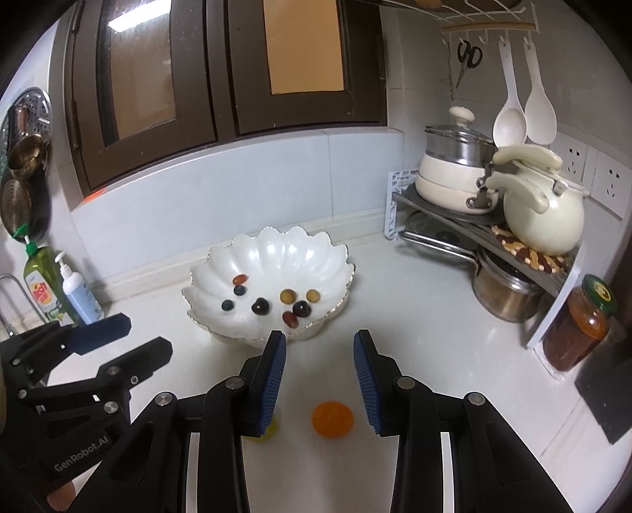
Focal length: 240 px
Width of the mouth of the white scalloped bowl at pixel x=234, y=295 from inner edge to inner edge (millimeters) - 266 millimeters
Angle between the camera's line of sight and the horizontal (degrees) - 34 deg
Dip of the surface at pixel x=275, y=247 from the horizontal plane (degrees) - 51 deg
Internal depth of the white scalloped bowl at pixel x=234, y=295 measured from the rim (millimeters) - 59 millimeters
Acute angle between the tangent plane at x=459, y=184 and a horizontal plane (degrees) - 75 deg
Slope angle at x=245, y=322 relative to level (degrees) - 3 deg
